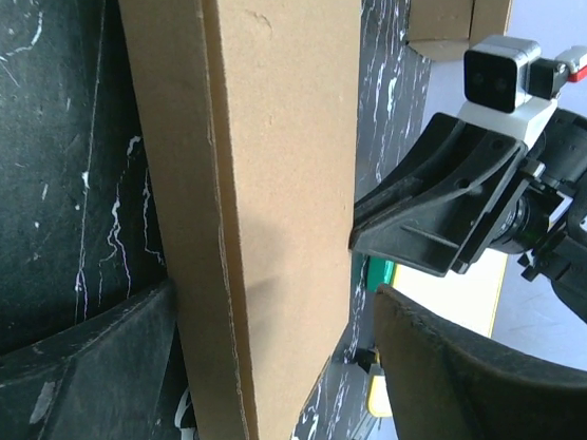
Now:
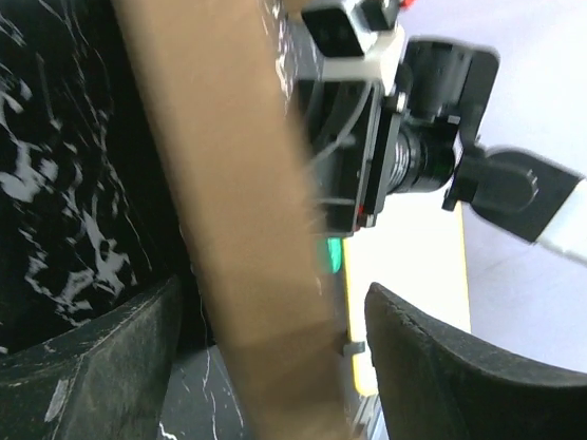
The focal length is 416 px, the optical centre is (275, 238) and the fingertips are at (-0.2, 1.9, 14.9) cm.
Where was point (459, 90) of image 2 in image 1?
[581, 171]
